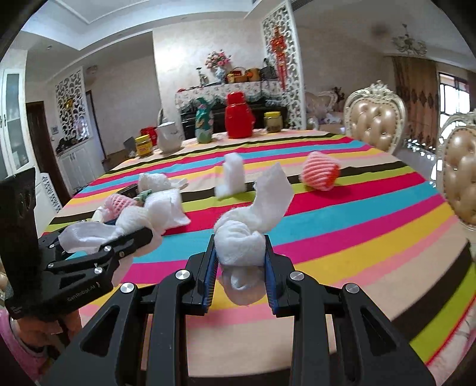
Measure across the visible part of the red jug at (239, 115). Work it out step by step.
Real span ≈ 14.1 cm
Endpoints: (224, 115), (253, 115)
Apparent span = 253 - 224 = 29 px
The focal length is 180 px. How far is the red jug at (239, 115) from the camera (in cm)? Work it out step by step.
Depth = focal length × real span / apparent span = 180 × 14.1 / 29 = 87.5 cm
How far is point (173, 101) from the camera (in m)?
2.413
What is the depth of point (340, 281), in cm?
18.4
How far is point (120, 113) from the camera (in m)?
3.069
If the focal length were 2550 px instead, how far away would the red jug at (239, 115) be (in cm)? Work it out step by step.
Depth = focal length × real span / apparent span = 2550 × 14.1 / 29 = 1239.8 cm
